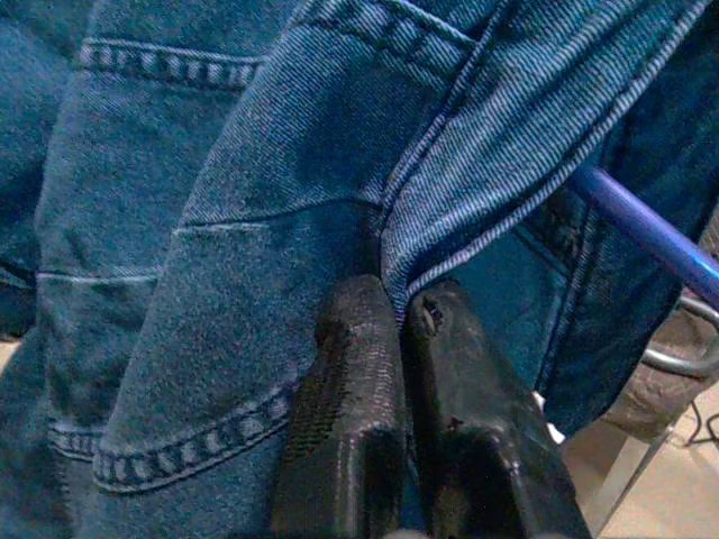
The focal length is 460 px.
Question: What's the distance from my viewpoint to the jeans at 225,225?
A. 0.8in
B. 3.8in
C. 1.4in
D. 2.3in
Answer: B

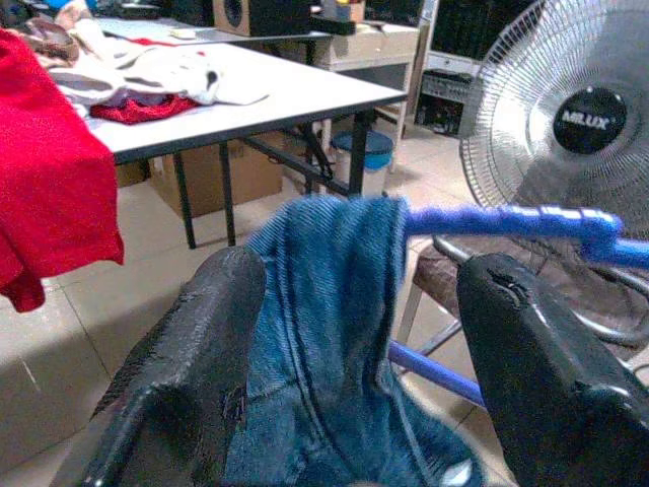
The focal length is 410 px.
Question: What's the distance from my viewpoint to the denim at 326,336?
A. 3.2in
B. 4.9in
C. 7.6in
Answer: B

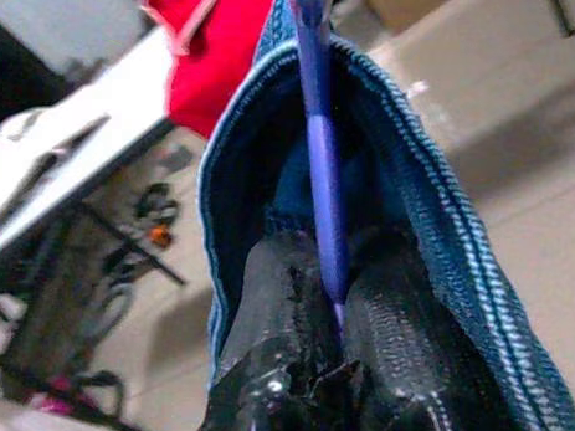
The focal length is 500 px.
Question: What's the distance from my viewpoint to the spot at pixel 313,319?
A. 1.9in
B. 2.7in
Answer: B

